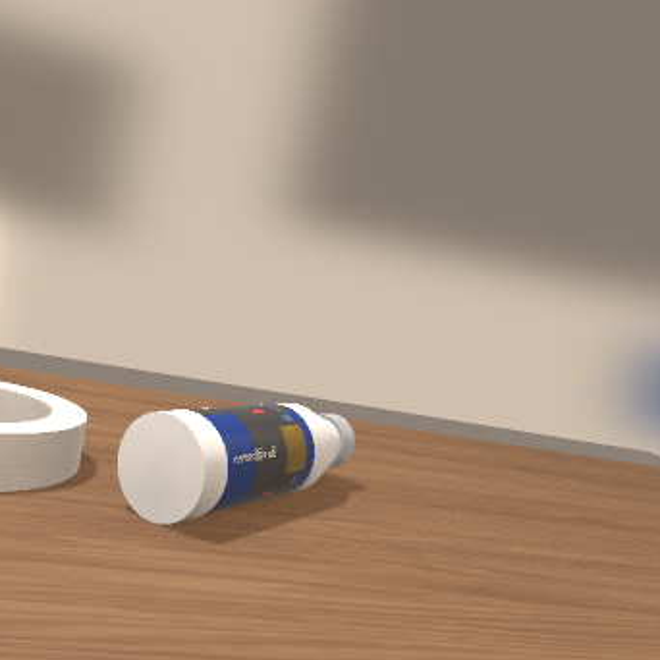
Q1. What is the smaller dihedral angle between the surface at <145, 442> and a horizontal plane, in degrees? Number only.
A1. 90

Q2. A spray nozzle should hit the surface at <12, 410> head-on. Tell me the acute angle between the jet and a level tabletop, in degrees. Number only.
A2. 0

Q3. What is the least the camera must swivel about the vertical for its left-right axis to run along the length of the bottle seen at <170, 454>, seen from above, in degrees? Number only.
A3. 61

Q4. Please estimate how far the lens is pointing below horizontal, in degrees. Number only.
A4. 3

